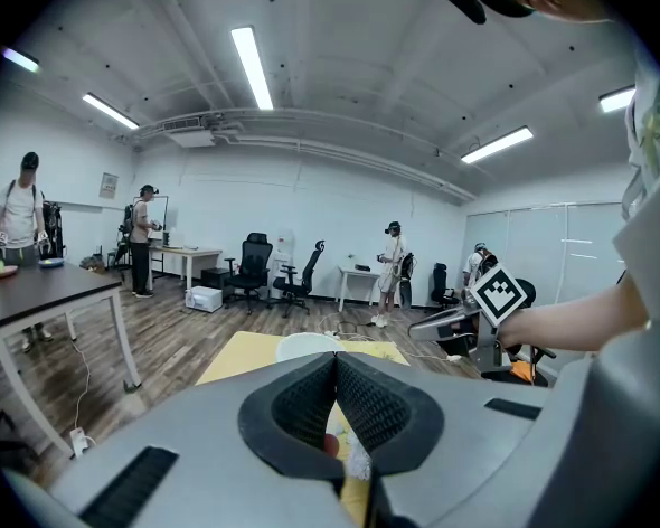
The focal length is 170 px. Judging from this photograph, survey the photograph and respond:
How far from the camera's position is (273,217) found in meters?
3.42

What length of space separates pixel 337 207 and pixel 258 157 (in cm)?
210.2

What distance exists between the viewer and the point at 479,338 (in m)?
0.19

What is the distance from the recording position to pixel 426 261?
3.82m

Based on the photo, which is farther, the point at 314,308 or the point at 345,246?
the point at 345,246

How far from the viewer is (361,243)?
3.63 m

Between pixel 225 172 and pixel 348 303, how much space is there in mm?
4048

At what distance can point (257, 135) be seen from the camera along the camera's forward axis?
2.63 metres

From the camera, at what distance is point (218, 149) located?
315.9 centimetres

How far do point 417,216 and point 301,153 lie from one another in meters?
3.04

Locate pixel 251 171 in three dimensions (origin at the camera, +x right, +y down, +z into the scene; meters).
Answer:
(-1.728, -2.033, 3.293)

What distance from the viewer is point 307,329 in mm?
2223

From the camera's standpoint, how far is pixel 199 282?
3254 millimetres

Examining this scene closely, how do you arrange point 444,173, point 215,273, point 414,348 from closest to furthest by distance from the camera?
1. point 414,348
2. point 215,273
3. point 444,173

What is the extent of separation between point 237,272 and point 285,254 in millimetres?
982

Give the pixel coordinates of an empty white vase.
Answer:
(307, 345)

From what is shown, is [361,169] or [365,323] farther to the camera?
[361,169]

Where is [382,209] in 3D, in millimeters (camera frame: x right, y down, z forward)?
(1160, -1226, 3621)
